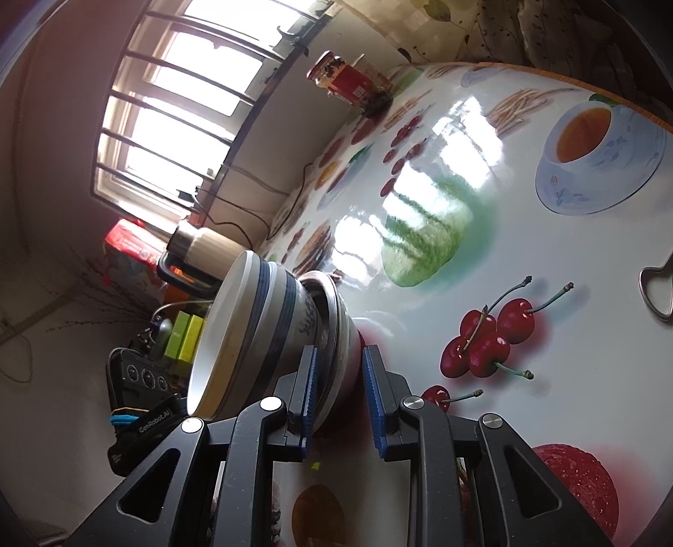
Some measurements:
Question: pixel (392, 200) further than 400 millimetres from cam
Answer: no

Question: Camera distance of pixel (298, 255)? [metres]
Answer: 0.368 metres.

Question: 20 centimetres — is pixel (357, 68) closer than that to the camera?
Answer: no

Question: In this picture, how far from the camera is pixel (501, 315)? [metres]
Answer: It's about 0.093 metres away.

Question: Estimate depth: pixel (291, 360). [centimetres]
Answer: Depth: 11.8 centimetres.

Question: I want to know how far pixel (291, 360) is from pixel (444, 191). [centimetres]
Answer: That's roughly 14.2 centimetres.

